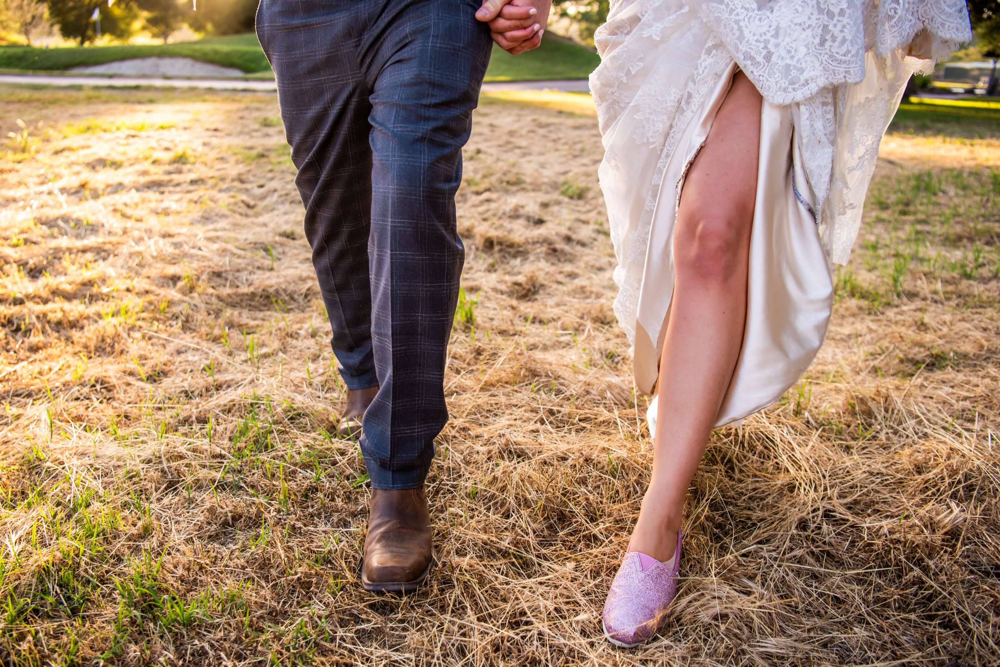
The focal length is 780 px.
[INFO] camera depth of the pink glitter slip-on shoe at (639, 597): 106.7 cm
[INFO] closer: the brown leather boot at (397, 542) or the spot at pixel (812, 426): the brown leather boot at (397, 542)
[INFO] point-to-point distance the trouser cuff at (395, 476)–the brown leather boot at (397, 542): 9.4 cm
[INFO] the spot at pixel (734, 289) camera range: 110.9 cm
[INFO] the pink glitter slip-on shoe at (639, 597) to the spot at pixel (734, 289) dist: 44.7 cm
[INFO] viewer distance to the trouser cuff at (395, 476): 114.8 cm
